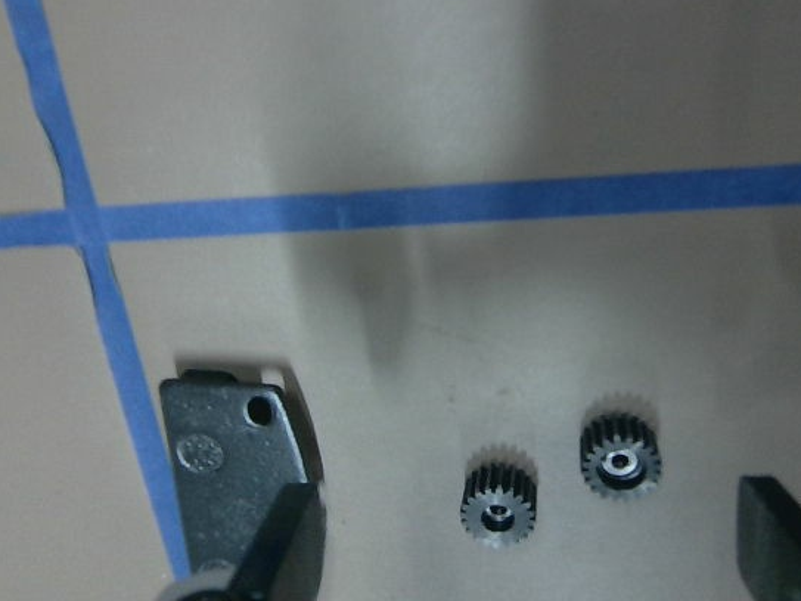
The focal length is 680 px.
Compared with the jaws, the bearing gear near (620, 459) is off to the right.
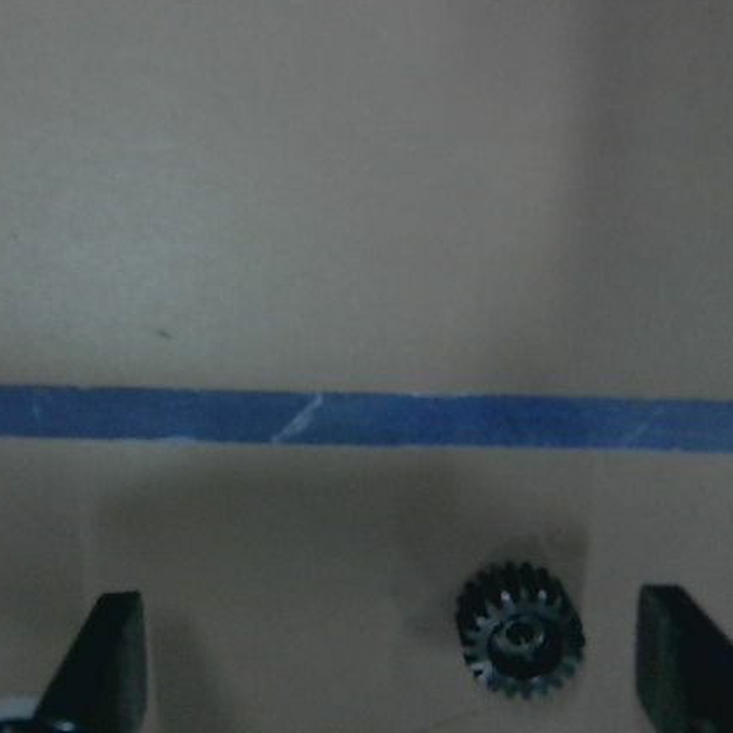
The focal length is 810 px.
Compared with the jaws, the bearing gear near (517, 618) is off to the right.
